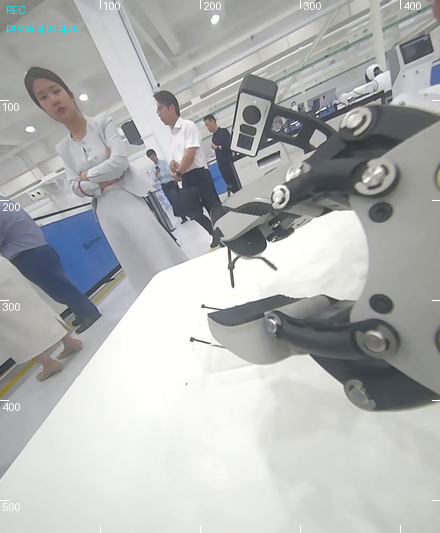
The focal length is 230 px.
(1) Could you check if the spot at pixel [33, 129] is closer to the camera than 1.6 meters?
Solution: No.
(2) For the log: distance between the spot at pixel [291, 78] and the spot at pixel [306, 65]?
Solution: Approximately 0.29 meters.
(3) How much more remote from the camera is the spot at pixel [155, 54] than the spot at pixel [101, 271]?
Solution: 0.43 meters.
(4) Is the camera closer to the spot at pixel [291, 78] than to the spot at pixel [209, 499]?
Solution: No.
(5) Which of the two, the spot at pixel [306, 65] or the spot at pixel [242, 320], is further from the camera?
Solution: That would be the spot at pixel [306, 65].
